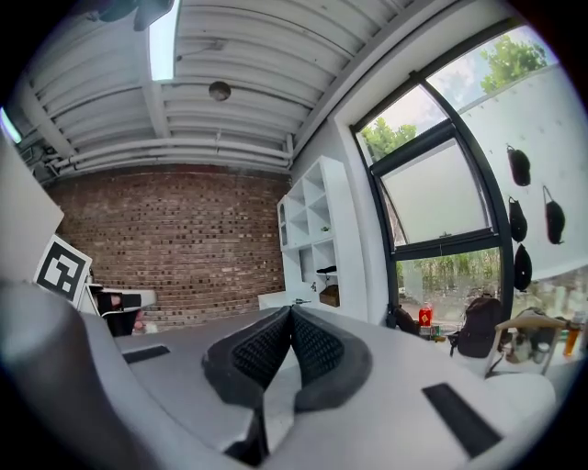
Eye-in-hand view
farther from viewpoint point (412, 318) vs point (223, 183): point (223, 183)
distance from point (287, 213) to point (170, 213): 139 cm
distance from camera to point (287, 213): 154 cm
measured depth of point (170, 213): 129 cm
